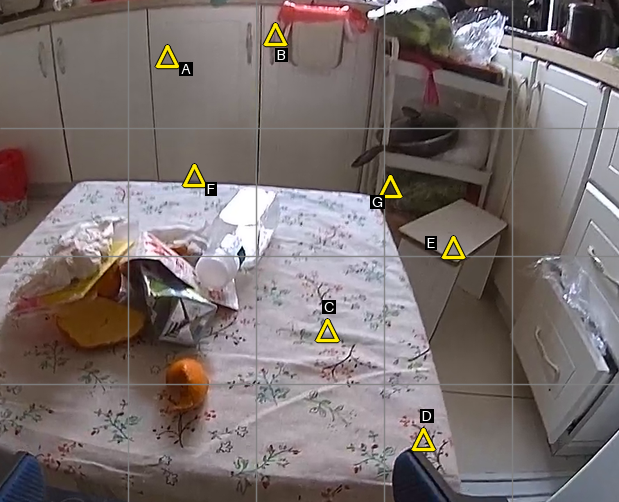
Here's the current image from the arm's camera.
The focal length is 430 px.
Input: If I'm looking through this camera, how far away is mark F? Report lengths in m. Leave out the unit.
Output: 1.528
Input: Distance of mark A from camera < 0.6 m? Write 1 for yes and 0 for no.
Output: 0
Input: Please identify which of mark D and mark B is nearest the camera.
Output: mark D
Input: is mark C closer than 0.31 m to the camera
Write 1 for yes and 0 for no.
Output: 0
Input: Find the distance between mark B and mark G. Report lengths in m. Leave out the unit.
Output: 0.607
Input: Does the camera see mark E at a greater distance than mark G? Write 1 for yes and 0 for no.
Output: 0
